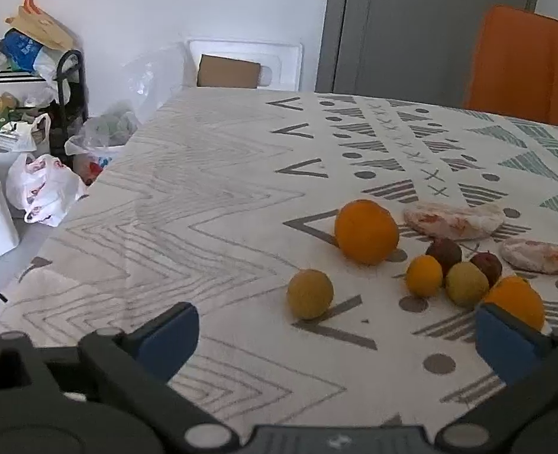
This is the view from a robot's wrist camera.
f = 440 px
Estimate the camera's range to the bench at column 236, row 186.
That's 34.3 cm.
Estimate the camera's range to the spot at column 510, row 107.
That's 73.2 cm.
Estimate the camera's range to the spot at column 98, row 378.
That's 8.3 cm.
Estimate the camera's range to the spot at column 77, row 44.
That's 159.0 cm.
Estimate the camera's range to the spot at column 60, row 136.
That's 154.3 cm.
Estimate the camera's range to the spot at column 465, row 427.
That's 6.0 cm.
